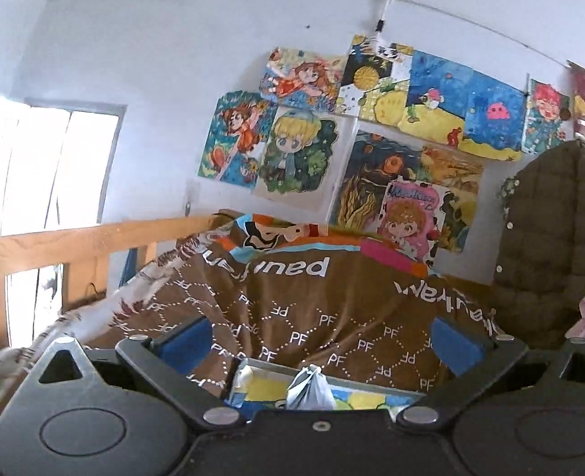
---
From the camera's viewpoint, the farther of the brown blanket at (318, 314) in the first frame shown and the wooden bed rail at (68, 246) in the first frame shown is the brown blanket.
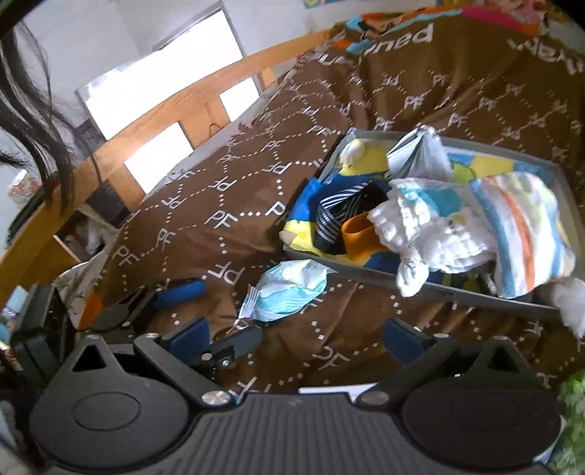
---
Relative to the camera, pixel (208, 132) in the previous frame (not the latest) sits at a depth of 1.333 meters.
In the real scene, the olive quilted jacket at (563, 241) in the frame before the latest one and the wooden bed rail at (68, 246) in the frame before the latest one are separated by 1.151 meters, point to point.
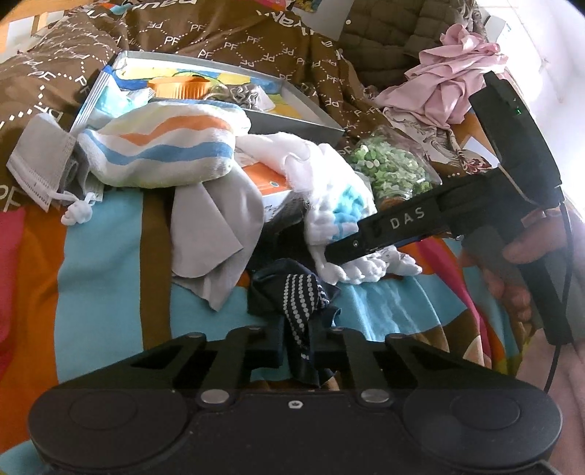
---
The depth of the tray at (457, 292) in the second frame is 0.210 meters.
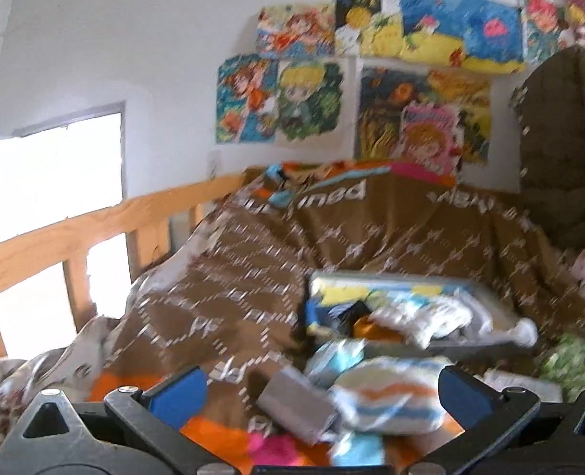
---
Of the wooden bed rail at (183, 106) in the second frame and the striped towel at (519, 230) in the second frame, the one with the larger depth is the wooden bed rail.
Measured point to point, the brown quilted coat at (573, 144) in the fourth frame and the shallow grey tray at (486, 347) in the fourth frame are 0.780 meters apart.
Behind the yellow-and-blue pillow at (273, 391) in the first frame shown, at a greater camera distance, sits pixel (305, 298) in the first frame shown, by 0.219 meters.
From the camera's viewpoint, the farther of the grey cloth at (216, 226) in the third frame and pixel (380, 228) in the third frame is pixel (380, 228) in the third frame.
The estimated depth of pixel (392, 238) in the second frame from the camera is 0.237 meters.
